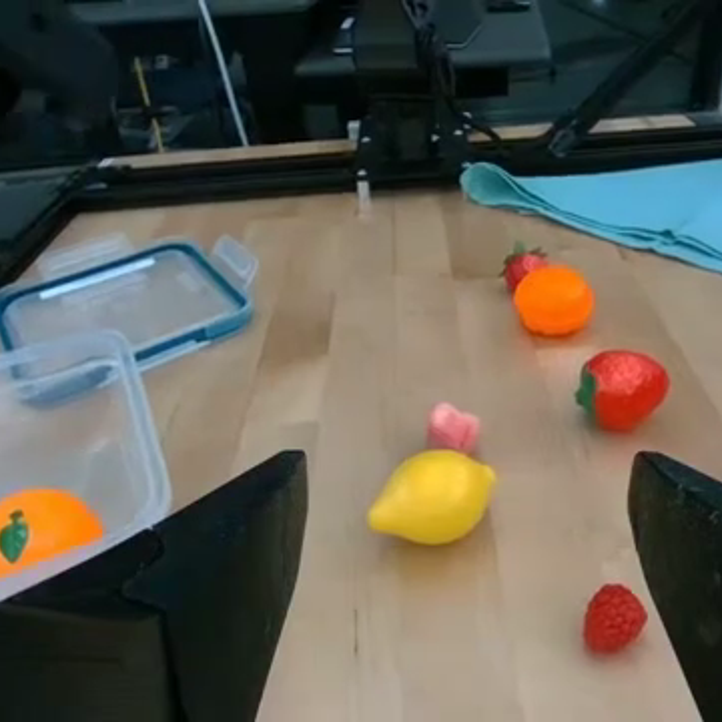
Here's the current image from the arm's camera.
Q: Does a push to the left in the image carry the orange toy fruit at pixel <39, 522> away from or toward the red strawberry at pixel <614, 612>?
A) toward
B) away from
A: B
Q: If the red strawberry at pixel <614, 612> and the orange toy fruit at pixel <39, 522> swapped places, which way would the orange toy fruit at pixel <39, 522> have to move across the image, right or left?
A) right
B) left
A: A
